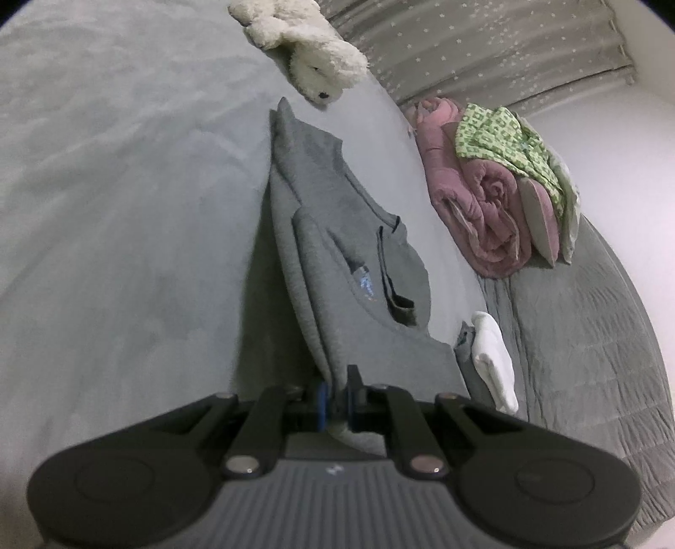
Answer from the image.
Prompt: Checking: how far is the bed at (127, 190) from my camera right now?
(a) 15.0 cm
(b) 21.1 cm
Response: a

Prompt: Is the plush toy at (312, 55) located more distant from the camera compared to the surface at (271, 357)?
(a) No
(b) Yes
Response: b

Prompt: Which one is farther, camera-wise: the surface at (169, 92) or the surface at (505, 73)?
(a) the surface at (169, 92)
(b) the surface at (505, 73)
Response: b

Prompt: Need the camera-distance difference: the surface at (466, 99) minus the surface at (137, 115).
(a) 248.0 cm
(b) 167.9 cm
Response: b

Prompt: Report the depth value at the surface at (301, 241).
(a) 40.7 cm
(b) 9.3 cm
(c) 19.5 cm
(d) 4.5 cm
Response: c

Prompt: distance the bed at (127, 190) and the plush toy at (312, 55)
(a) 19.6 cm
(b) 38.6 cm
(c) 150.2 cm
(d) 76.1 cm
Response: b

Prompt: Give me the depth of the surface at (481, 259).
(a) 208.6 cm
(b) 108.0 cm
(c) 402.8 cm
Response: b

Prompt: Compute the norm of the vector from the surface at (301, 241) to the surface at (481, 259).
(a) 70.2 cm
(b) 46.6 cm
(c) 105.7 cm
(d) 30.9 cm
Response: c

